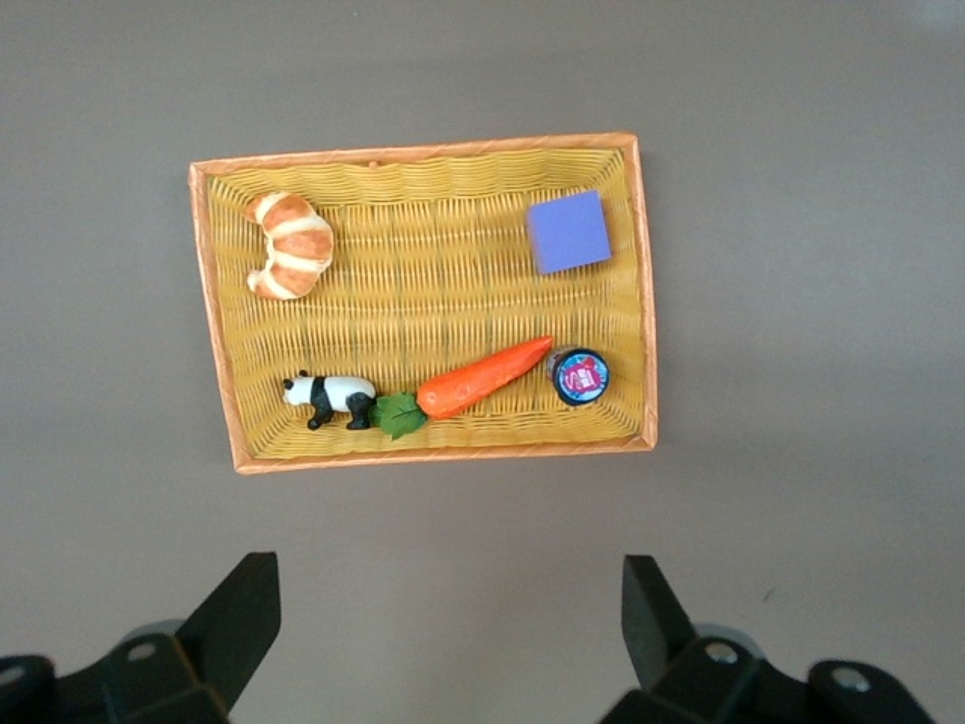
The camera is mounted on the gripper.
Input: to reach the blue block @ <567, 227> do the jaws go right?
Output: Yes
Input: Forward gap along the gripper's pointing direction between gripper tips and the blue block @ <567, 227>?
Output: 35.9 centimetres
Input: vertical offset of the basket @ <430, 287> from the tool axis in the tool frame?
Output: Up: 10.6 centimetres
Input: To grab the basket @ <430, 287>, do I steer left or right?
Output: Left
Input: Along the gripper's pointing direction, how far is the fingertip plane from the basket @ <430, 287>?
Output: 42.3 centimetres
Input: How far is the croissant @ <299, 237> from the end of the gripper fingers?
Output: 43.3 centimetres
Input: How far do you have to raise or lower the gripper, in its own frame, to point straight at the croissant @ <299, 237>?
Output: Up: 14.8 centimetres
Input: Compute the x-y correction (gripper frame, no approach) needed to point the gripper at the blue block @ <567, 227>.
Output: Right: 7.9 centimetres, then up: 15.4 centimetres
